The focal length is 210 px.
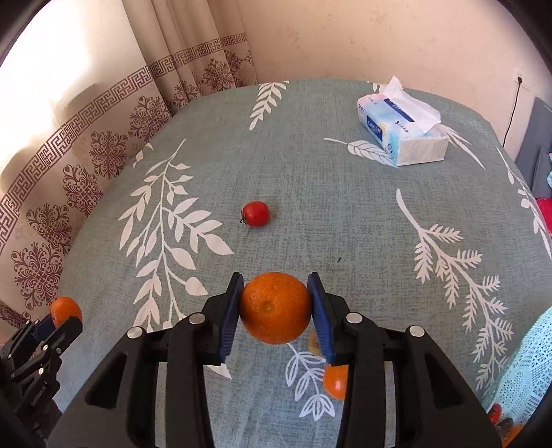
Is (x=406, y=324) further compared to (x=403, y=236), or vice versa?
(x=403, y=236)

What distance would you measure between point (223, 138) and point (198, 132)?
7.7 cm

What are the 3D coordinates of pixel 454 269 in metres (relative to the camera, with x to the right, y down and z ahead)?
(0.176, 0.042, 0.148)

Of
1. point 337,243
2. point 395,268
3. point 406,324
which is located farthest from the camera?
point 337,243

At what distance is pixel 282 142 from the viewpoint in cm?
29.3

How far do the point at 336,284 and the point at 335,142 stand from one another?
0.650ft

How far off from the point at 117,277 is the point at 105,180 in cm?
29.5

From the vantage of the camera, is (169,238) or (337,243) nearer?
(337,243)

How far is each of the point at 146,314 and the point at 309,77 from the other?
1.082 metres

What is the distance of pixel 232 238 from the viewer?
8.69 inches

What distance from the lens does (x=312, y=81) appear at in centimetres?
35.9

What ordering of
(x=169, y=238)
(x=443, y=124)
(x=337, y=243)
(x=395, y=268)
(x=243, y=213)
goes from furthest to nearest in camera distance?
(x=443, y=124), (x=169, y=238), (x=243, y=213), (x=337, y=243), (x=395, y=268)

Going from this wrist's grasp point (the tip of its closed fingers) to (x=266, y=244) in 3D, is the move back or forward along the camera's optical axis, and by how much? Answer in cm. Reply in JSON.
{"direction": "forward", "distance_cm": 8.0}

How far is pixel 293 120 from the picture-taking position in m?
0.318

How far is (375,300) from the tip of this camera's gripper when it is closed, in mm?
93

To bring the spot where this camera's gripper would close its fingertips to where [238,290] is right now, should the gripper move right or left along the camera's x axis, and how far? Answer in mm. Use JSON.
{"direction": "left", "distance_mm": 19}

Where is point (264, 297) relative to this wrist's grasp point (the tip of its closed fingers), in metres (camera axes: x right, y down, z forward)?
(-0.006, -0.002, -0.030)

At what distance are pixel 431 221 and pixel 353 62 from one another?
3.044ft

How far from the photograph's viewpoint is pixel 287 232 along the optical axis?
212 millimetres

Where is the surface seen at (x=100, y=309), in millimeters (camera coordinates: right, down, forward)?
(-225, 109, 191)

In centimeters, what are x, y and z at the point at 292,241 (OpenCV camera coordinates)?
(1.9, 1.5, 20.5)

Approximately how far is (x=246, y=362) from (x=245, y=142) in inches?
11.60

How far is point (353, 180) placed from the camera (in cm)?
23.0

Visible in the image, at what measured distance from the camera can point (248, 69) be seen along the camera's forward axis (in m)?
0.806

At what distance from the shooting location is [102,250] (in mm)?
238

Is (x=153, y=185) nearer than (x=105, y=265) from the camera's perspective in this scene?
No

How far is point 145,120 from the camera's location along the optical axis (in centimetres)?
42.0
